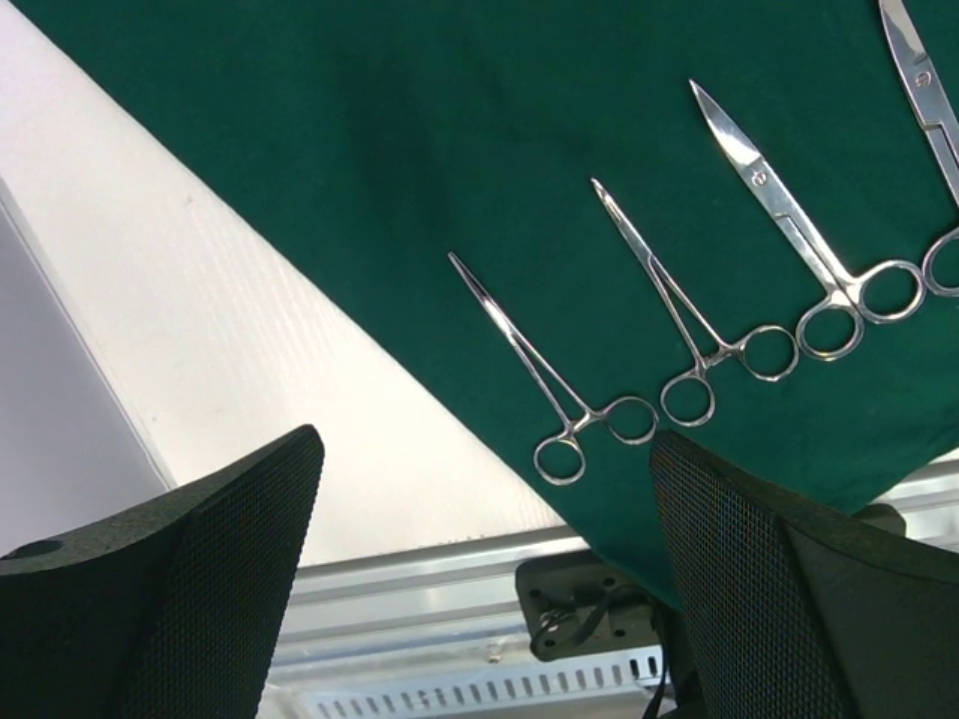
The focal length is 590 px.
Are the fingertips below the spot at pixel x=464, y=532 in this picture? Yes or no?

no

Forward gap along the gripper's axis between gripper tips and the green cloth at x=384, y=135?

around 0.131 metres

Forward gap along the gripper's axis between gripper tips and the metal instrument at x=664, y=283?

around 0.105 metres

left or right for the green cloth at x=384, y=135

left

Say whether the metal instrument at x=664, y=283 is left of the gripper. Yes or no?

no

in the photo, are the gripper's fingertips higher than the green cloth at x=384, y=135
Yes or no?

no

